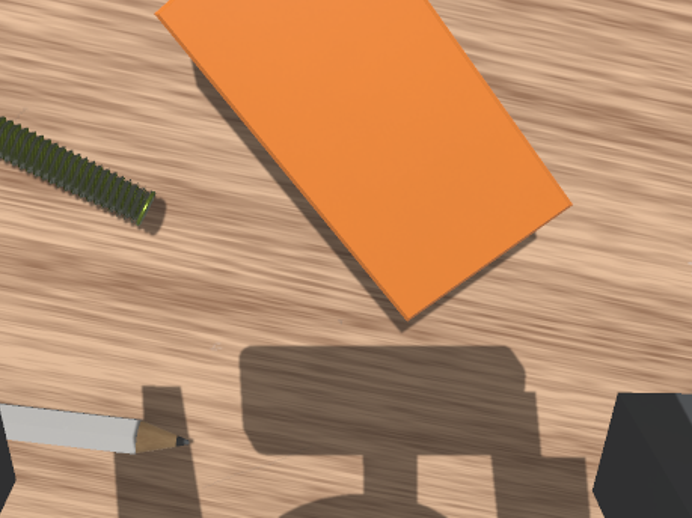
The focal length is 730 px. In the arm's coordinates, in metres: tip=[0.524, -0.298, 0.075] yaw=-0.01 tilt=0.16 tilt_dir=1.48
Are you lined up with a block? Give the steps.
Block: at (371, 121)
Going straight down, the gripper lands at: (299, 234)
Gap right in the image ≈ 0.015 m
Gap up in the image ≈ 0.035 m
Image right, in the arm's axes = (cos(yaw), sin(yaw)) = (cos(-0.01), sin(-0.01)) = (1.000, -0.010)
Image up, in the arm's axes = (-sin(yaw), cos(yaw)) = (0.010, 1.000)
Move = gap right × image right + gap up × image up = 0.015 × (1.000, -0.010) + 0.035 × (0.010, 1.000) = (0.015, 0.035) m
New position = tip + move = (0.524, -0.298) + (0.015, 0.035) = (0.539, -0.263) m
Length of the move = √(0.015² + 0.035²) = 0.038 m
Lined up (within 0.02 m)? 0.038 ≥ 0.02, so no
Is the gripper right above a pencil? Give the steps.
Pencil: at (14, 417)
Going straight down, the gripper lands at: (299, 234)
Gap right in the image ≈ -0.077 m
Gap up in the image ≈ -0.051 m
Image right, in the arm's axes = (cos(yaw), sin(yaw)) = (cos(-0.01), sin(-0.01)) = (1.000, -0.010)
Image up, in the arm's axes = (-sin(yaw), cos(yaw)) = (0.010, 1.000)
Move = gap right × image right + gap up × image up = -0.077 × (1.000, -0.010) + (-0.051) × (0.010, 1.000) = (-0.078, -0.050) m
New position = tip + move = (0.524, -0.298) + (-0.078, -0.050) = (0.446, -0.348) m
Length of the move = √((-0.078)² + (-0.050)²) = 0.093 m
Lined up (within 0.02 m)? 0.093 ≥ 0.02, so no
